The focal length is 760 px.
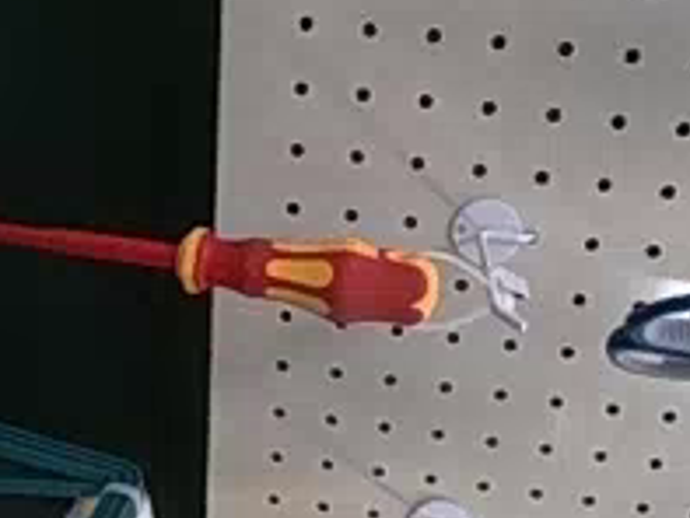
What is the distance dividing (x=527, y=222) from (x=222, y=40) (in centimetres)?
16.6

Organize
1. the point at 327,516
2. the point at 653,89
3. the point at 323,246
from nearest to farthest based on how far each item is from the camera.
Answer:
the point at 323,246
the point at 653,89
the point at 327,516

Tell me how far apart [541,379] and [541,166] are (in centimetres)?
11.1

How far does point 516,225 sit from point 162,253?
170 millimetres

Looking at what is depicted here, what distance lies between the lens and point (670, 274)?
14.36 inches

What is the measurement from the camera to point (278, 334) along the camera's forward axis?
39.8cm

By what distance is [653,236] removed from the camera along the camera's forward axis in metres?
0.360

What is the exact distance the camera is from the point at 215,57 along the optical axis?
382 mm

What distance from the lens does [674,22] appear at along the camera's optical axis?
32.9 centimetres

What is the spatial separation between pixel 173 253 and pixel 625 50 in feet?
0.697

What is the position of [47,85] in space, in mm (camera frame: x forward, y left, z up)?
(400, 156, 91)

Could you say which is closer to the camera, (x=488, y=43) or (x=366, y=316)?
(x=366, y=316)

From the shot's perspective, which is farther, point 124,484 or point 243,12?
point 243,12

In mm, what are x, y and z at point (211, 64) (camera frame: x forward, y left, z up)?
(384, 67, 97)

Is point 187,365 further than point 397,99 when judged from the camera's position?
Yes

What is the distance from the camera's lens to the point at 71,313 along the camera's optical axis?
443 millimetres

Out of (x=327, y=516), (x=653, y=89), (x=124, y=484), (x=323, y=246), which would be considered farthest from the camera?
(x=327, y=516)

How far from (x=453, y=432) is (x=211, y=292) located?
149mm

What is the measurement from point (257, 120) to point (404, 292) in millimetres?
130

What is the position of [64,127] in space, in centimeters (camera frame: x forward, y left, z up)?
(40.7, 15.0, 7.0)

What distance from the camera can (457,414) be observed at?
0.402 m

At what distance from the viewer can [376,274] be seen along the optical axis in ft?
0.909

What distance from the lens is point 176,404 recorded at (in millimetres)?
451
